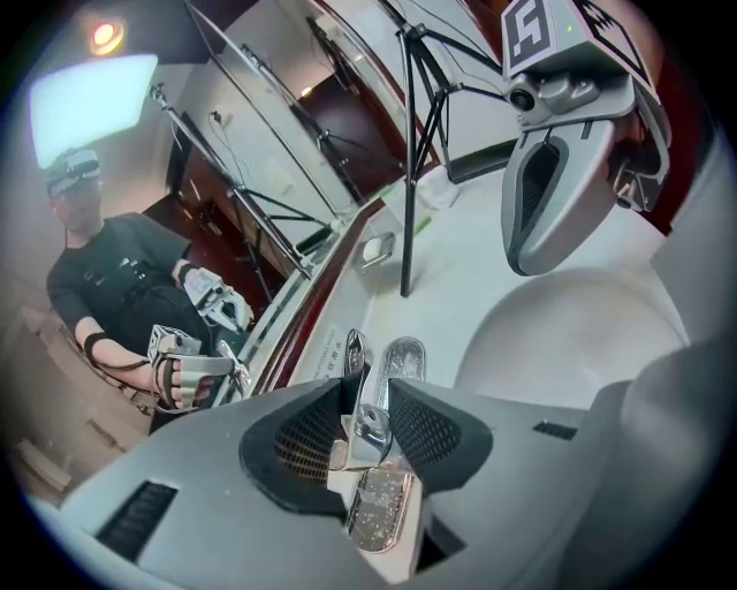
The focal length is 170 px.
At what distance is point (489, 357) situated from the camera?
17.1cm

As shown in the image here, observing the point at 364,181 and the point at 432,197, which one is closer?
the point at 432,197

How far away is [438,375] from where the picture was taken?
0.633ft

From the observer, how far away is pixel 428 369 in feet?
0.671

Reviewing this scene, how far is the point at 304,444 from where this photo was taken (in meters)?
0.067

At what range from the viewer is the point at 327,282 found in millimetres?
272

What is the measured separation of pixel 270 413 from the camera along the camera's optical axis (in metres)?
0.063

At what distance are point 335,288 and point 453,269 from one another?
0.707ft

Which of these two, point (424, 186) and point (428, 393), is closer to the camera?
point (428, 393)

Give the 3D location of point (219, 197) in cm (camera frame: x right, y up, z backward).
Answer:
(-126.3, 82.2, -112.0)

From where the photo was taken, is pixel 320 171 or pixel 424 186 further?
pixel 320 171

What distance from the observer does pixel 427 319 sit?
25.9 cm

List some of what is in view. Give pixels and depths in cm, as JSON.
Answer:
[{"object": "faucet handle", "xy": [371, 424], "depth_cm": 11.3}]

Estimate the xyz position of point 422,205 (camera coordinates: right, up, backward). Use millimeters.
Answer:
(168, 260, -473)

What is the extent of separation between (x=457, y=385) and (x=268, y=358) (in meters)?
0.216

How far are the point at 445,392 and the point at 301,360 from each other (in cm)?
17.1

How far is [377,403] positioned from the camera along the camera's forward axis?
0.664 feet

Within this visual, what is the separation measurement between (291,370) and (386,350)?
0.458 feet
